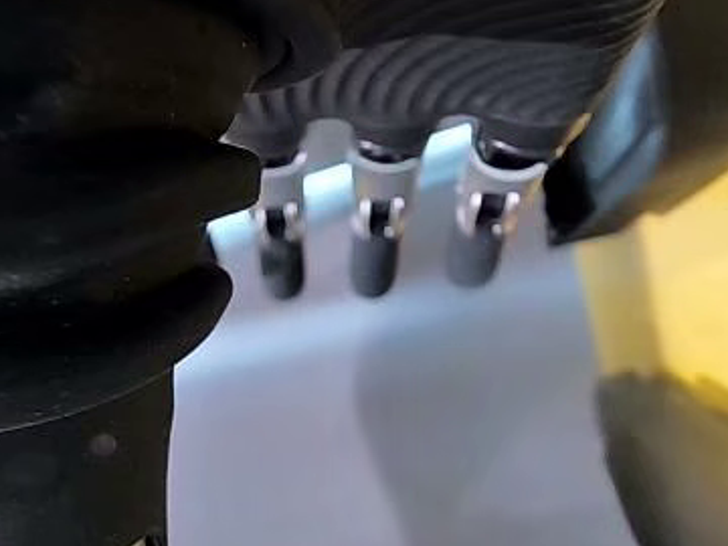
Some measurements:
Question: Work out which of the point at (79, 508) and the point at (403, 114) is closer to the camera.
Answer: point at (79, 508)

Question: the depth at the point at (158, 427) in cm? Number only.
Answer: 7.9

Question: Which has the lower depth value, the point at (326, 96) or the point at (122, 437)?
Answer: point at (122, 437)

Question: For this image, determine the depth of the point at (71, 439). I need it in cm. Number only.
Answer: 6.7

Question: What's the length of the vector from the point at (403, 114) to the point at (122, 437) in cm? Number only.
Answer: 6.7

Question: I'd like to know the distance between the point at (326, 96) and the point at (227, 35). I need it in cm. Number only.
Answer: 3.7

Question: What is the direct line distance between the point at (71, 439) and the point at (79, 508) in cm? Number only.
Answer: 1.1

